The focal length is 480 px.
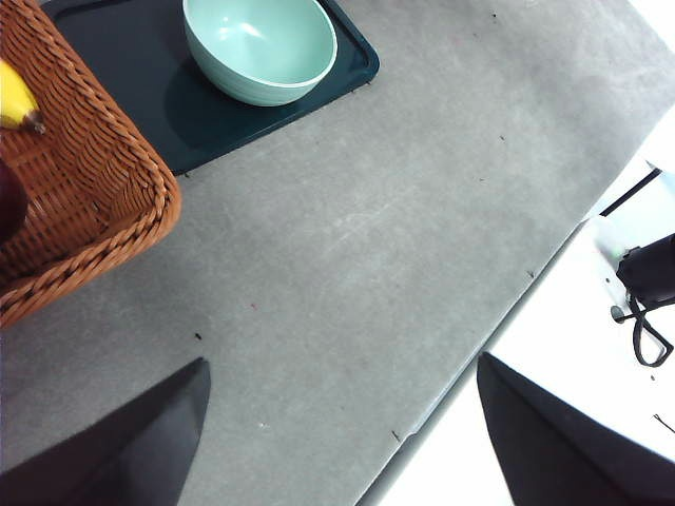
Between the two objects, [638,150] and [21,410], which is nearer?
[21,410]

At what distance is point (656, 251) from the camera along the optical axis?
493 mm

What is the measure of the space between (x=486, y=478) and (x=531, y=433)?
31.9cm

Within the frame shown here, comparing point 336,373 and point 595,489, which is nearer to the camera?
point 595,489

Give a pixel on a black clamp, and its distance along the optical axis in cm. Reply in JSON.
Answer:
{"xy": [649, 279], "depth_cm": 49.4}

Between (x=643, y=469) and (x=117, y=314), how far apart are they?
0.990 ft

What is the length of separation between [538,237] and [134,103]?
0.395 metres

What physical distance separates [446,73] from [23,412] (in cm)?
49.3

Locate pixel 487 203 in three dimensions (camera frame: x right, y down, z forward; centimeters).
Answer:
(14.4, -5.0, 48.6)

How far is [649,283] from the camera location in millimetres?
495

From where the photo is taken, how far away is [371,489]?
1.093ft

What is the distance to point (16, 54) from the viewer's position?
0.301 metres

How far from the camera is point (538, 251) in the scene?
489 millimetres

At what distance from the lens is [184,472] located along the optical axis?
4.23 inches

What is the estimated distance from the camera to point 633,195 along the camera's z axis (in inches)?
23.46

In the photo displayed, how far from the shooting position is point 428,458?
357 mm

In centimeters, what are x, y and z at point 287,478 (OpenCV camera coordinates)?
(-3.8, 14.6, 31.2)

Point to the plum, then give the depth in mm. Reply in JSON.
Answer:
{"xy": [10, 201], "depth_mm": 252}

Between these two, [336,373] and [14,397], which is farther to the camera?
[336,373]
